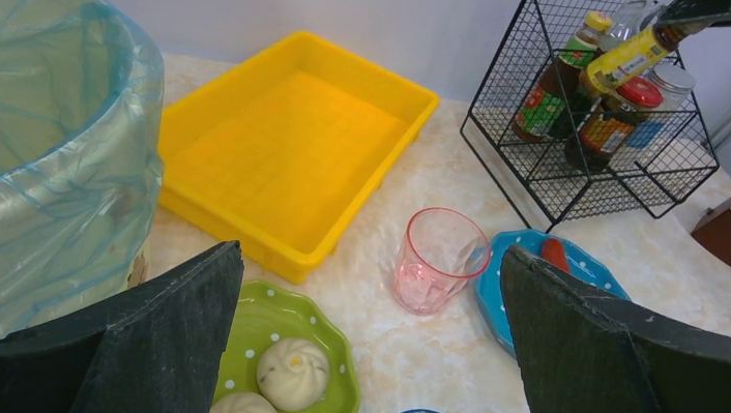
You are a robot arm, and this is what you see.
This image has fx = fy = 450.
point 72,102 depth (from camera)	33.8 cm
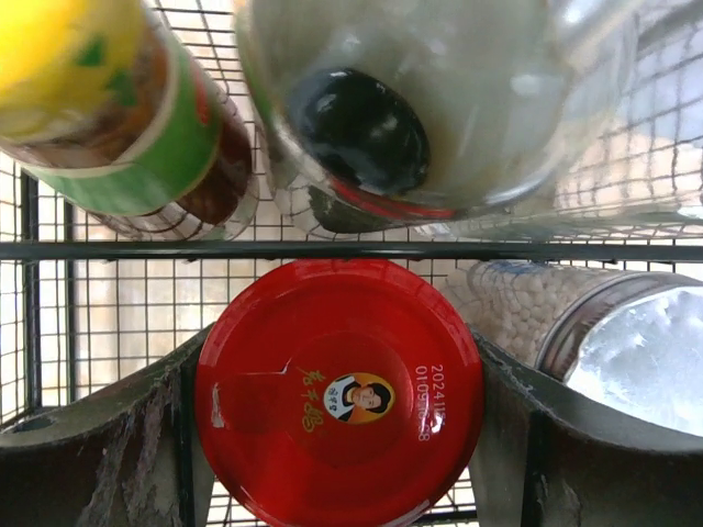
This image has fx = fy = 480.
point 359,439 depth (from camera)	9.9 cm
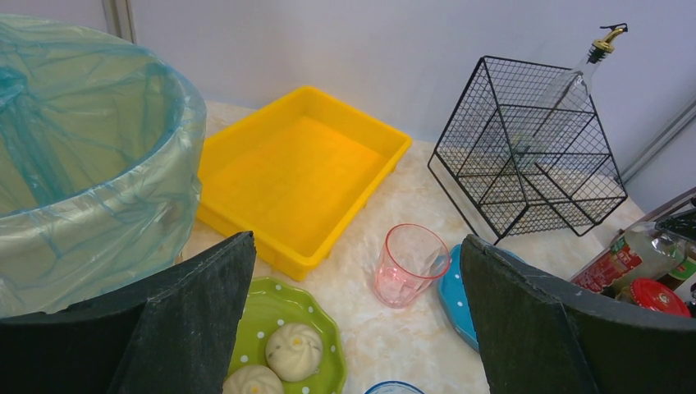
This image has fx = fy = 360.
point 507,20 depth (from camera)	66.1 cm
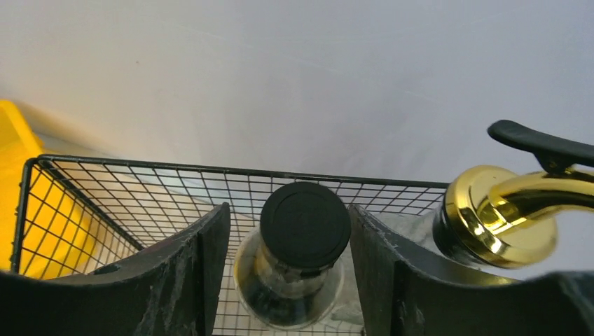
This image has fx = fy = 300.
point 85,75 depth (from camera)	30.3 cm
